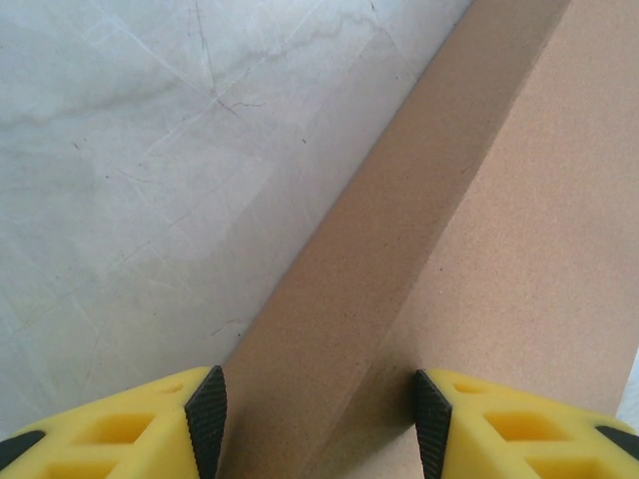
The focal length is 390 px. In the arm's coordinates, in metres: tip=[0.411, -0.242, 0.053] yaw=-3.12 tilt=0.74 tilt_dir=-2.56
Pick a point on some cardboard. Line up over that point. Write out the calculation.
Cardboard: at (517, 298)
Where the gripper would land: (317, 389)
Offset right in the image: about 0.060 m
Offset up in the image: about 0.016 m
Image right, in the arm's axes = (cos(yaw), sin(yaw)) = (cos(-3.12), sin(-3.12)) = (-1.000, -0.022)
Image up, in the arm's axes = (-sin(yaw), cos(yaw)) = (0.022, -1.000)
Move = offset right * image right + offset up * image up = 0.060 * (-1.000, -0.022) + 0.016 * (0.022, -1.000) = (-0.060, -0.017) m
Target = tip + move = (0.411, -0.242) + (-0.060, -0.017) = (0.351, -0.259) m
Distance to move = sqrt((-0.060)^2 + (-0.017)^2) = 0.062 m
Lined up before moving (within 0.02 m)? 0.062 >= 0.02, so no
